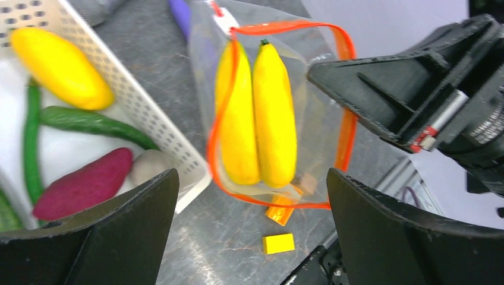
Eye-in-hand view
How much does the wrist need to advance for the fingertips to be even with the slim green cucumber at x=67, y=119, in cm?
Counting only the direction the gripper points, the slim green cucumber at x=67, y=119 is ahead of the jaw tips by 13.4 cm.
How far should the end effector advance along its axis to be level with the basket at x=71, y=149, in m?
Along the gripper's pointing direction, the basket at x=71, y=149 lies ahead of the fingertips by 0.116 m.
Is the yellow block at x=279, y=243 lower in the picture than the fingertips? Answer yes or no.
Yes.
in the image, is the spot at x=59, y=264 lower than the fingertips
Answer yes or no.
Yes.
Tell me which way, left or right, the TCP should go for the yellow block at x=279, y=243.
Horizontally, the yellow block at x=279, y=243 is offset from the gripper to the right.
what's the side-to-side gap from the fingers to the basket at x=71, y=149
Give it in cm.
The side-to-side move that centers the gripper on the basket at x=71, y=149 is 22.8 cm left.
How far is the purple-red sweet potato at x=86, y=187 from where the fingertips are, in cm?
The gap between the jaw tips and the purple-red sweet potato at x=86, y=187 is about 21.9 cm.
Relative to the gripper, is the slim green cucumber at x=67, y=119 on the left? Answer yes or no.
yes
